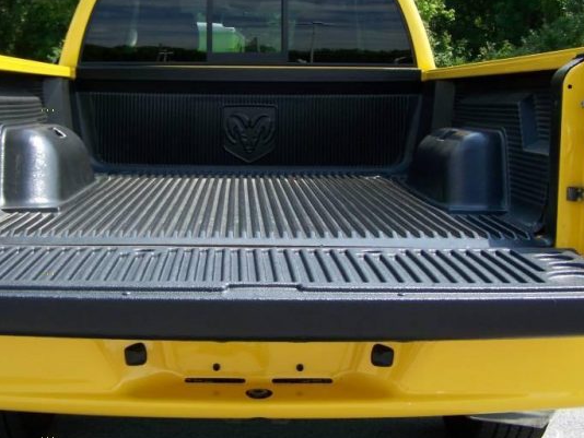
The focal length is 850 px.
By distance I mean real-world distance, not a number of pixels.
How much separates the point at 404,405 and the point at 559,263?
645 mm

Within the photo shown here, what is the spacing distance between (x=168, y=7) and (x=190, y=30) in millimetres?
166

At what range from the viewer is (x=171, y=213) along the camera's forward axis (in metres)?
3.39

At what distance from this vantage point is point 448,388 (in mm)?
2433

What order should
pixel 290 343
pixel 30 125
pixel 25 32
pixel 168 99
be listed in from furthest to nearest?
pixel 25 32 → pixel 168 99 → pixel 30 125 → pixel 290 343

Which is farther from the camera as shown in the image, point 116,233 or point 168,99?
point 168,99

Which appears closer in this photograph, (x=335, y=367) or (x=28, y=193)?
(x=335, y=367)

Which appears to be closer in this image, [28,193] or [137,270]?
[137,270]

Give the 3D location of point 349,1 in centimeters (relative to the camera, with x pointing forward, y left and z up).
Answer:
(455, -31, 117)

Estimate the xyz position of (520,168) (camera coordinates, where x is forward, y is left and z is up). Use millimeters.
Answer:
(3194, -851, 188)

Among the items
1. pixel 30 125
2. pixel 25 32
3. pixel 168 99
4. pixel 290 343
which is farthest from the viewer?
pixel 25 32

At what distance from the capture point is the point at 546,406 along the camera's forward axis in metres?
2.49

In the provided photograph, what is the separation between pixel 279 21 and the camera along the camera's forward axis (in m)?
4.54

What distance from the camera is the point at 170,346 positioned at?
2.35 meters

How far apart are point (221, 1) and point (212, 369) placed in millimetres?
2612

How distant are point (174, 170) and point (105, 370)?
220cm

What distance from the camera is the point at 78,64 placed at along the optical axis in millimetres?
4471

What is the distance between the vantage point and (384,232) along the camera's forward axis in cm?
306

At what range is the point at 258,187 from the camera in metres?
4.07

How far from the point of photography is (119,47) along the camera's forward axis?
4.51 meters

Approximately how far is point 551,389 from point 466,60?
33.8m

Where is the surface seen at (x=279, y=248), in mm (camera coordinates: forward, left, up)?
(2801, 42, -98)

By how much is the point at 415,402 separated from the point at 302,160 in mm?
2275
